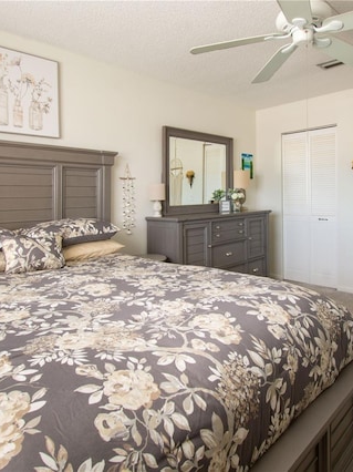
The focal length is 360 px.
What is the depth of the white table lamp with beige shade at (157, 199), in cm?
381.2
